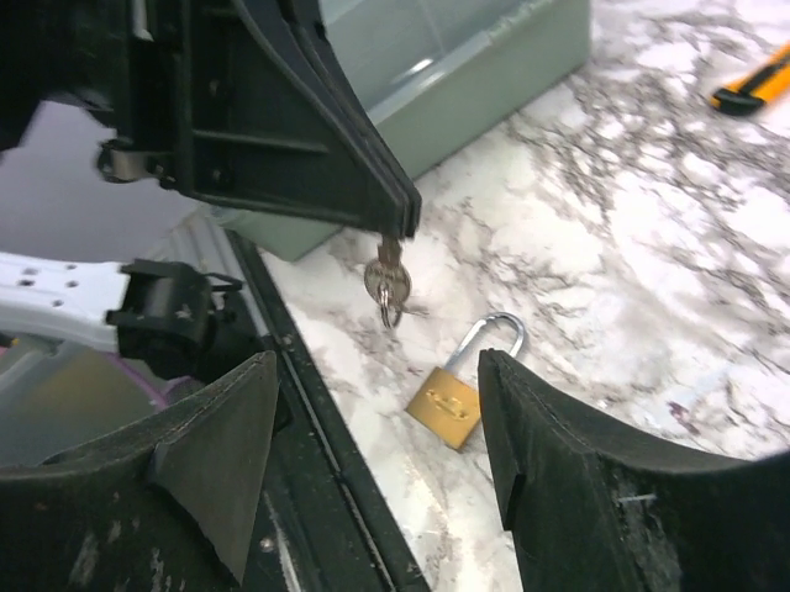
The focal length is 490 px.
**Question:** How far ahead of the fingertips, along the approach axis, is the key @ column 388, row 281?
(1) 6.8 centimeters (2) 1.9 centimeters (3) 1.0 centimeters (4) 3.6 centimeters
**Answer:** 4

